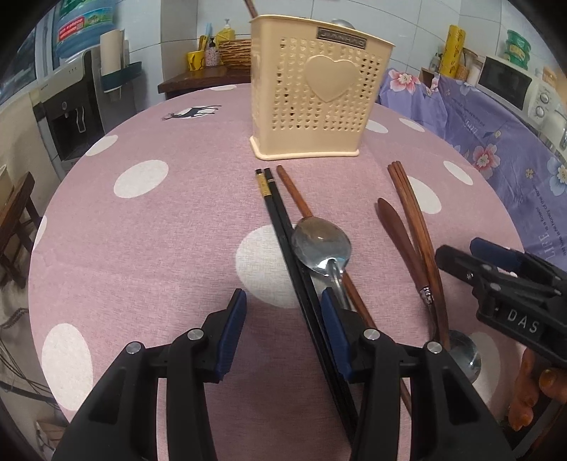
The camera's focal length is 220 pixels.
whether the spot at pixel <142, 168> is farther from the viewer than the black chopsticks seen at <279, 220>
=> Yes
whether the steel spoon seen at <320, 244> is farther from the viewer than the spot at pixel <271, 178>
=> No
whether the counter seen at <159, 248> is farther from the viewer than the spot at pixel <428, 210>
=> No
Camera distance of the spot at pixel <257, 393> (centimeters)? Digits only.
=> 10
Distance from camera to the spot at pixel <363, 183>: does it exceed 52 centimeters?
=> No
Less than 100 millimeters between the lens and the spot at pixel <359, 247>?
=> No
